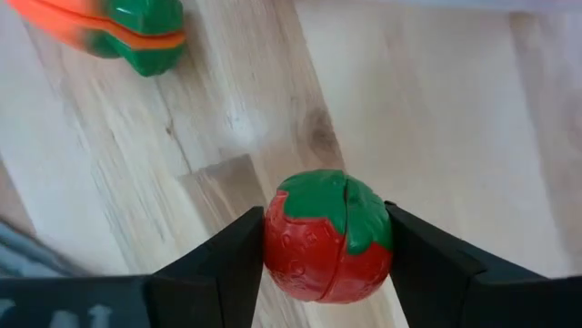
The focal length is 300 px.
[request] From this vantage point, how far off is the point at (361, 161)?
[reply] ~144 millimetres
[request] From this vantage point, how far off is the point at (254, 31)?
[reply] ~140 millimetres
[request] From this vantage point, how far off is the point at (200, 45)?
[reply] ~142 millimetres
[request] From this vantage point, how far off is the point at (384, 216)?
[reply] ~89 millimetres
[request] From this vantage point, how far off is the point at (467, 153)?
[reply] ~140 millimetres
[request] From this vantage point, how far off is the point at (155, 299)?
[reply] ~39 millimetres
